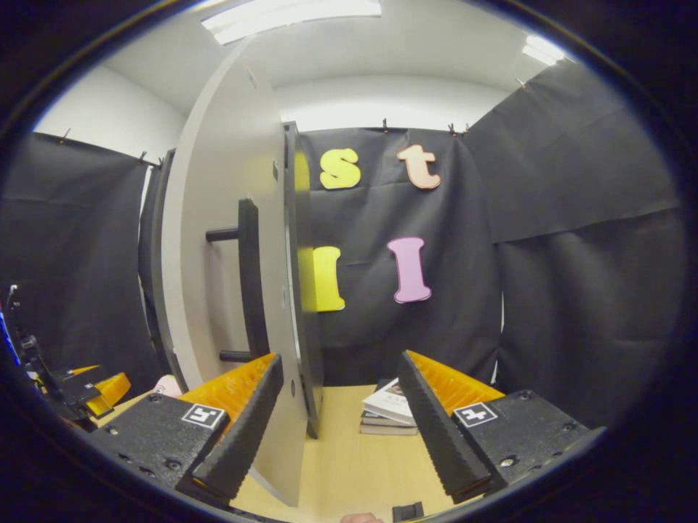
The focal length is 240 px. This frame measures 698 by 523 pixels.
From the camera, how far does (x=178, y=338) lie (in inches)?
4.29

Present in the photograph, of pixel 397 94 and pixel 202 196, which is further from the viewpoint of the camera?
pixel 397 94

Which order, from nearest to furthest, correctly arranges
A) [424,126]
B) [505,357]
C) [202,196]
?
[202,196], [505,357], [424,126]

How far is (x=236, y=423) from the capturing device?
0.063 m

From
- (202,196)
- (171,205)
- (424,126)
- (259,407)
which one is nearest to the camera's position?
(259,407)

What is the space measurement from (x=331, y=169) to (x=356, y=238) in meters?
0.418

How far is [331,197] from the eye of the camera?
104.1 cm

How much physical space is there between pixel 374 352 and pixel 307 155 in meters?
1.111

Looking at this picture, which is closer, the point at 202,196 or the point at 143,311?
the point at 202,196

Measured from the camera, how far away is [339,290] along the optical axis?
973 millimetres

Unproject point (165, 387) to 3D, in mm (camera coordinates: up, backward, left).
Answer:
(-455, -464, 580)

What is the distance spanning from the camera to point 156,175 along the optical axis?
3.116 feet

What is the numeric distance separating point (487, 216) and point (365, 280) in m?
0.650

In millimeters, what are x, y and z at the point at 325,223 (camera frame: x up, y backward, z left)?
(194, -1030, 105)

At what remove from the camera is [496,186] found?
0.832m

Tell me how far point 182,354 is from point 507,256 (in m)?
1.059

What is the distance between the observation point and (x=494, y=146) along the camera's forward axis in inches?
30.84

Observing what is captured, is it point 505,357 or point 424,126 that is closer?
point 505,357

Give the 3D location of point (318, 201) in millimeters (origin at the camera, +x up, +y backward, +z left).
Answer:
(316, -1045, 141)

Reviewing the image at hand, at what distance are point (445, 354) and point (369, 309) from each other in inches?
16.10

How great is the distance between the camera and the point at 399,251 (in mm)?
945

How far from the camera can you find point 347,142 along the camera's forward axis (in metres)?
1.077

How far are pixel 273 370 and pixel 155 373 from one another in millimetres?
1308
